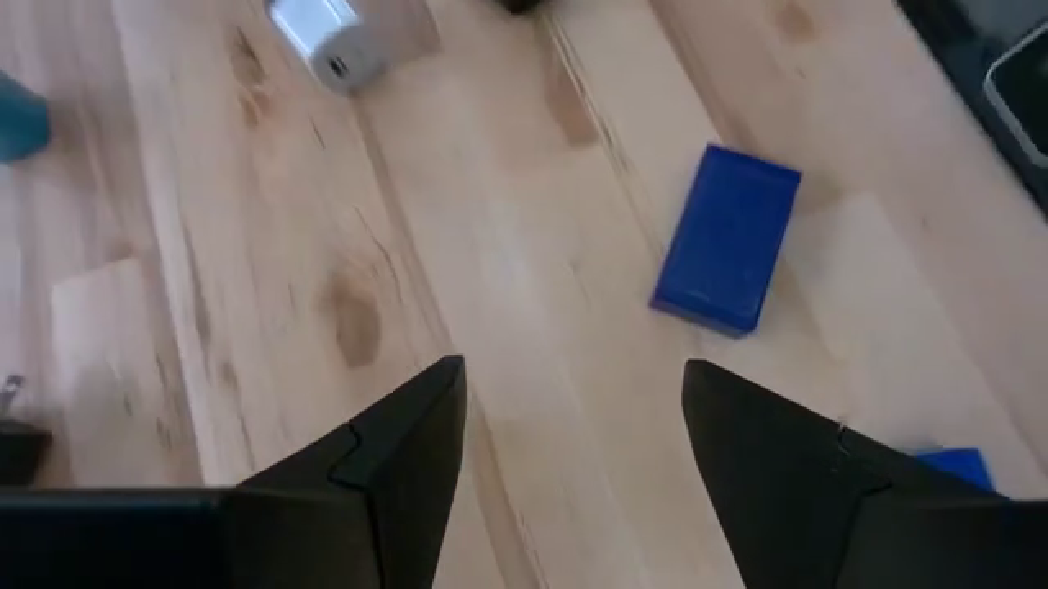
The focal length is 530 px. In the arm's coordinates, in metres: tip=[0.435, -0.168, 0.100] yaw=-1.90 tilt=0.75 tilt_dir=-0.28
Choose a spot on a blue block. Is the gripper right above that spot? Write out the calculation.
Blue block: pixel (727, 238)
Going straight down, the gripper lands at: (569, 442)
Offset right in the picture: about 0.055 m
Offset up in the picture: about 0.062 m
Picture right, in the arm's axes = (cos(yaw), sin(yaw)) = (cos(-1.90), sin(-1.90)) = (-0.323, -0.946)
Picture up, in the arm's axes = (-sin(yaw), cos(yaw)) = (0.946, -0.323)
Move = offset right * picture right + offset up * picture up = 0.055 * (-0.323, -0.946) + 0.062 * (0.946, -0.323) = (0.041, -0.072) m
Goal = tip + move = (0.435, -0.168) + (0.041, -0.072) = (0.476, -0.240) m
Distance to move = sqrt(0.041^2 + (-0.072)^2) = 0.083 m
Lined up (within 0.02 m)? 0.083 >= 0.02, so no
